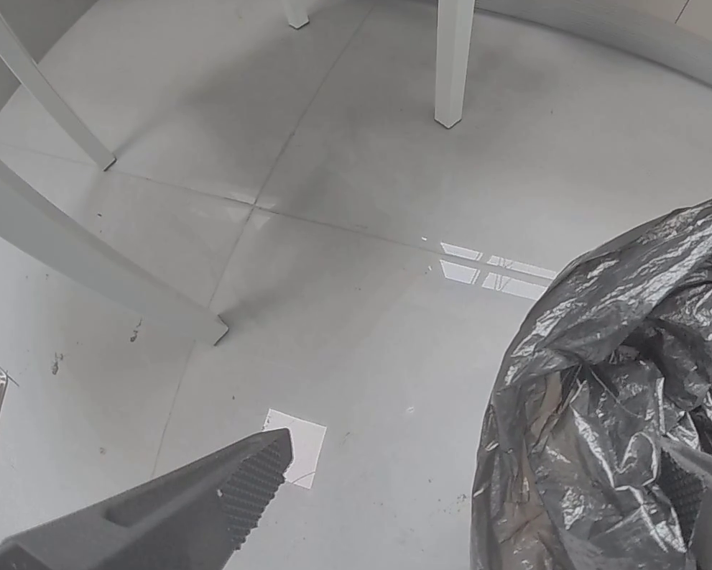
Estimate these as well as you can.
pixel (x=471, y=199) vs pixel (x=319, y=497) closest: Pixel (x=319, y=497)
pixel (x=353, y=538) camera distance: 31 centimeters
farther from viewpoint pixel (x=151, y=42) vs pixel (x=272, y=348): Pixel (x=151, y=42)
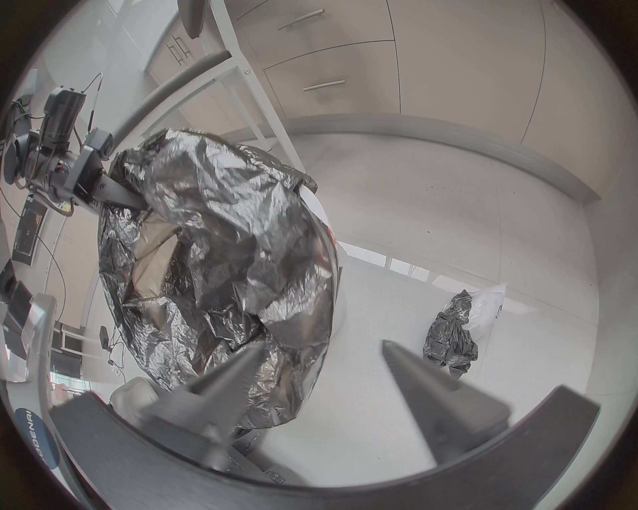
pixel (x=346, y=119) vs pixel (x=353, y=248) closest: Pixel (x=353, y=248)
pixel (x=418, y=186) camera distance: 41 centimeters
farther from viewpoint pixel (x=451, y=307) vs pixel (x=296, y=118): Pixel (x=296, y=118)
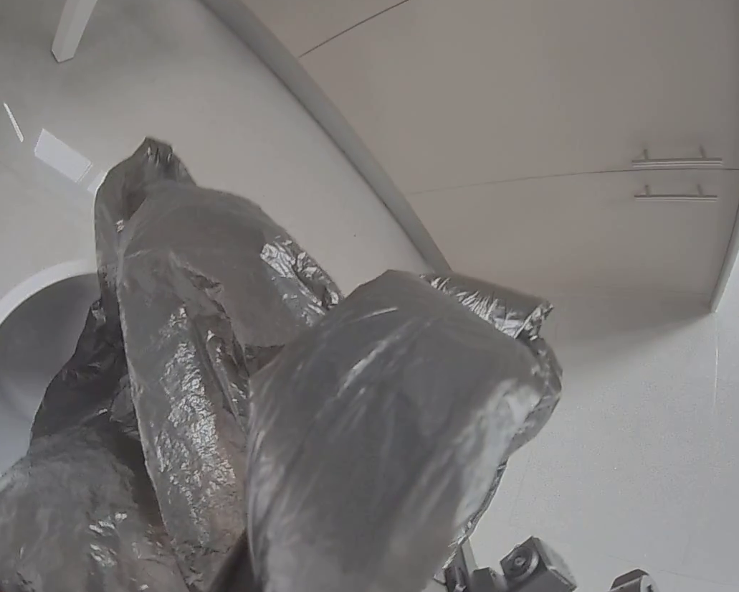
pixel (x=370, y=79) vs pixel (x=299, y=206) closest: Pixel (x=370, y=79)
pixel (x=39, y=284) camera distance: 20 centimeters
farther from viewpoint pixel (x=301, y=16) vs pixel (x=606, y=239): Pixel (x=606, y=239)
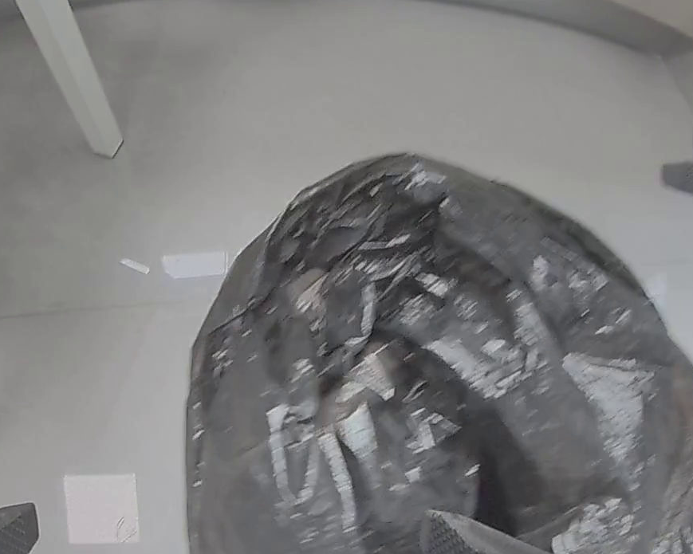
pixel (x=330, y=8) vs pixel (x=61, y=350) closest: Pixel (x=61, y=350)
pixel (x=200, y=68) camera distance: 45 centimeters
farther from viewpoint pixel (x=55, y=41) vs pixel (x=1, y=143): Pixel (x=1, y=143)
